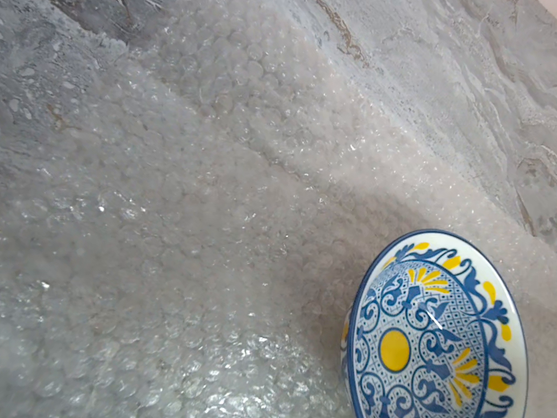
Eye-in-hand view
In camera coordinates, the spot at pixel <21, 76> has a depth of 20 centimeters.
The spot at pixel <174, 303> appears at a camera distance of 19 centimeters.
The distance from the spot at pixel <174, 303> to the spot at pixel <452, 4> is 35 centimeters.
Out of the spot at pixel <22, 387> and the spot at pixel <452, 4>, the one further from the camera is the spot at pixel <452, 4>.
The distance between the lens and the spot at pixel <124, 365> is 17 centimeters.
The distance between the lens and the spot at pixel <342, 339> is 21 centimeters.
